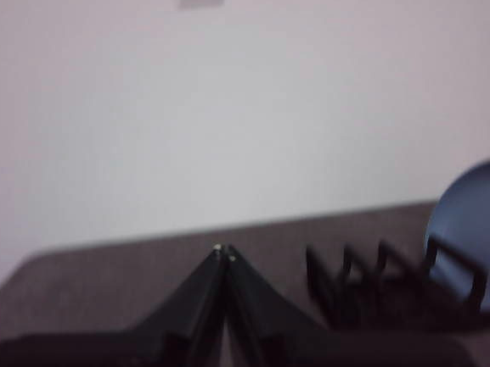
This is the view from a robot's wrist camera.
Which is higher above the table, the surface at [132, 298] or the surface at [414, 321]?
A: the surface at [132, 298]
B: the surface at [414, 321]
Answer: B: the surface at [414, 321]
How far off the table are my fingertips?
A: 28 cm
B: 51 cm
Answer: A: 28 cm
